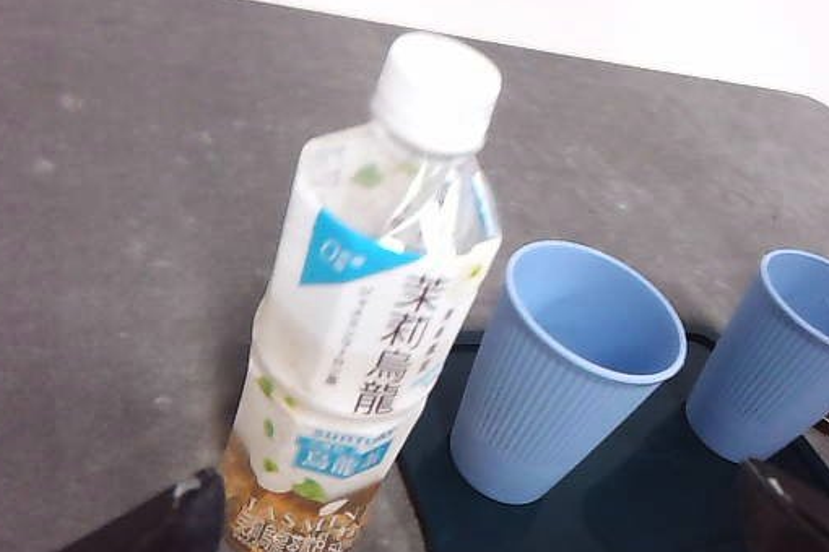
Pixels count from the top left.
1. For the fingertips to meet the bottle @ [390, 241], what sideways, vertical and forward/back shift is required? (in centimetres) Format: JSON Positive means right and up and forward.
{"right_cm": -2.5, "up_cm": 2.0, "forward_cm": 8.3}
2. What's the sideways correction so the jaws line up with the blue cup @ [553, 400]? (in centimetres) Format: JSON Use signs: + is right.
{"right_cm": 2.7}
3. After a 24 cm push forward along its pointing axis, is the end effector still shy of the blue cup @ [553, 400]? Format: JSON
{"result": false}
